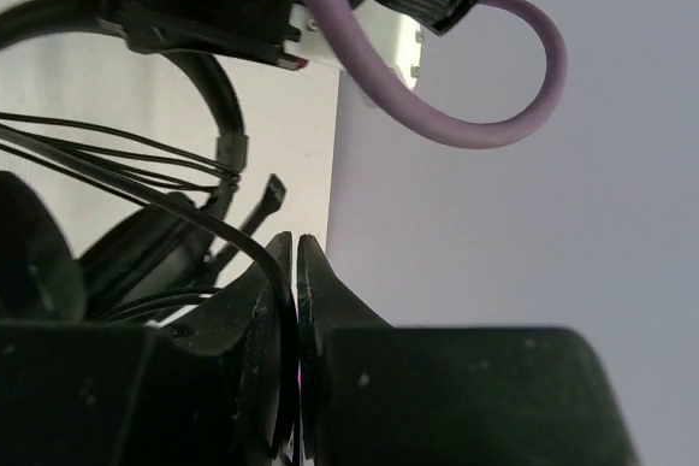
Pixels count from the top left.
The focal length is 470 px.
How far is the earcup near (1, 249) in front of your fingers, counting only the direction they point? (in centimetres)
=> 2.7
How far is the headband near (224, 104) beyond where the jaws currently end, along the gripper axis? (in centimetres)
=> 15.1
Question for the scene: gripper goes 18 cm ahead in its facing direction — is the boom mic near (266, 200) still beyond it? (yes/no)
=> no
Estimate how far the headband near (224, 104) sits to the left or right of the gripper tips. (in centimetres) Use signs: + is right.
=> -5.2
